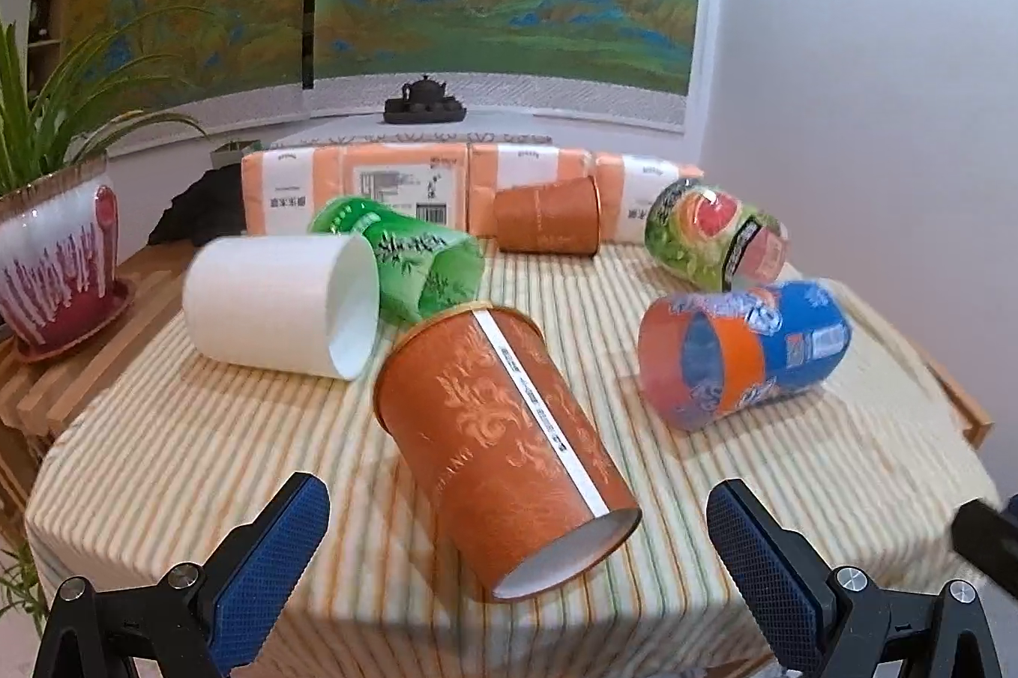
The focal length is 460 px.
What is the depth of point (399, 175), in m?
0.38
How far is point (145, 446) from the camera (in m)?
0.17
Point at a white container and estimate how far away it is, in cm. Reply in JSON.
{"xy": [264, 302], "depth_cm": 19.0}
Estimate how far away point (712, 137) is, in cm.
156.6
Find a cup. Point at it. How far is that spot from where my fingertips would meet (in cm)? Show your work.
Where the fingertips would meet: at (519, 461), depth ≈ 13.1 cm
Cup: at (489, 427), depth ≈ 13.0 cm
Ahead = object depth - fingertip depth = 13.0 - 13.1 = -0.1 cm
Right of the fingertips ≈ -0.8 cm
Down from the fingertips ≈ -1.0 cm
Total distance = √(ahead² + right² + down²) = √((-0.1)² + (-0.8)² + (-1.0)²) = 1.3 cm
